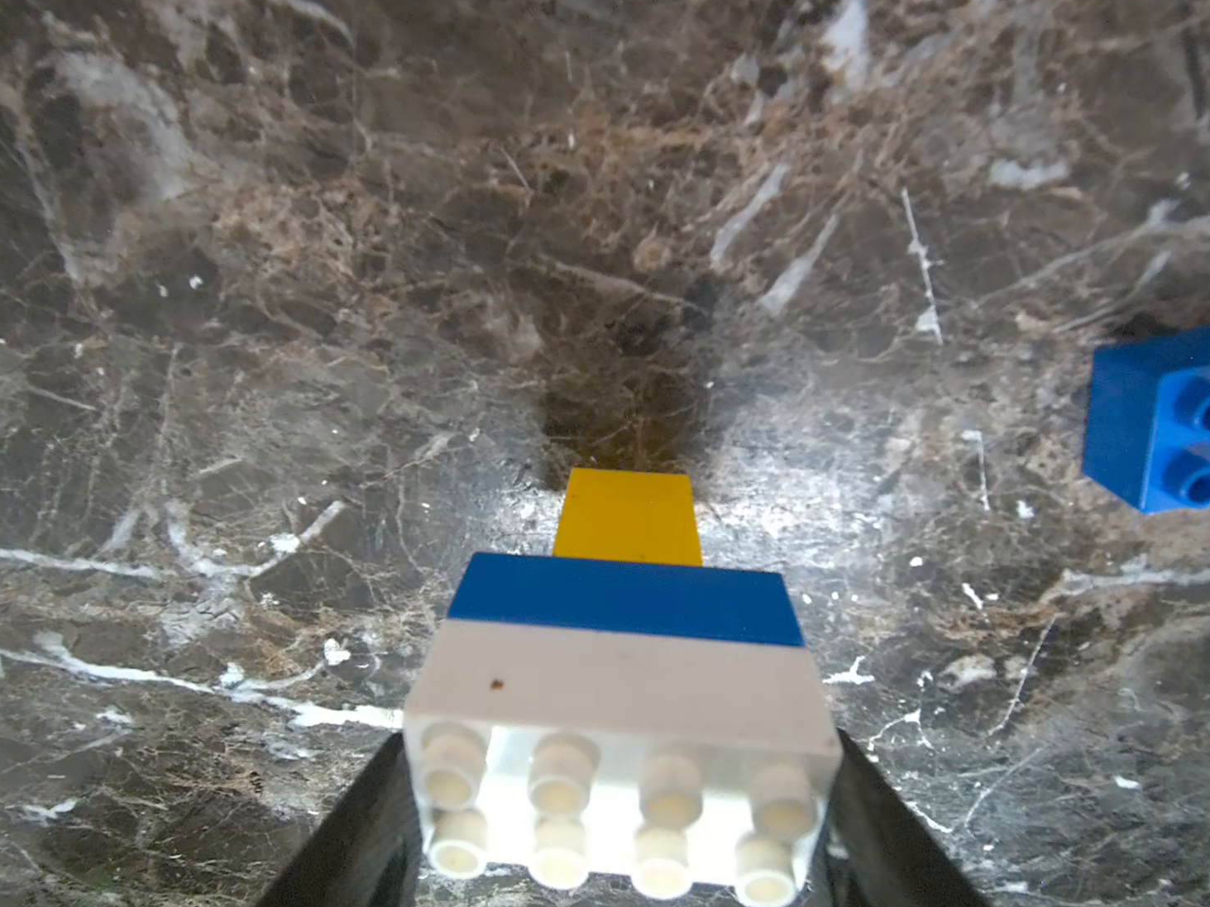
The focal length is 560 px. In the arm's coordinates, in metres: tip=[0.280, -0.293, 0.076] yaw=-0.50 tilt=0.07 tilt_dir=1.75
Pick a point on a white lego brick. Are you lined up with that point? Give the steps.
White lego brick: pixel (615, 719)
Going straight down, the gripper lands at: (613, 764)
Gap right in the image ≈ 0.001 m
Gap up in the image ≈ 0.019 m
Image right, in the arm's axes = (cos(yaw), sin(yaw)) = (cos(-0.50), sin(-0.50)) = (0.878, -0.479)
Image up, in the arm's axes = (-sin(yaw), cos(yaw)) = (0.479, 0.878)
Move = gap right × image right + gap up × image up = 0.001 × (0.878, -0.479) + 0.019 × (0.479, 0.878) = (0.010, 0.016) m
Goal = tip + move = (0.280, -0.293) + (0.010, 0.016) = (0.290, -0.277) m
Distance to move = √(0.010² + 0.016²) = 0.019 m
Lined up (within 0.02 m)? 0.019 < 0.02, so yes
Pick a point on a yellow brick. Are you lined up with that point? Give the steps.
Yellow brick: pixel (627, 519)
Going straight down, the gripper lands at: (613, 764)
Gap right in the image ≈ 0.002 m
Gap up in the image ≈ 0.018 m
Image right, in the arm's axes = (cos(yaw), sin(yaw)) = (cos(-0.50), sin(-0.50)) = (0.878, -0.479)
Image up, in the arm's axes = (-sin(yaw), cos(yaw)) = (0.479, 0.878)
Move = gap right × image right + gap up × image up = 0.002 × (0.878, -0.479) + 0.018 × (0.479, 0.878) = (0.010, 0.015) m
Goal = tip + move = (0.280, -0.293) + (0.010, 0.015) = (0.290, -0.278) m
Distance to move = √(0.010² + 0.015²) = 0.018 m
Lined up (within 0.02 m)? 0.018 < 0.02, so yes
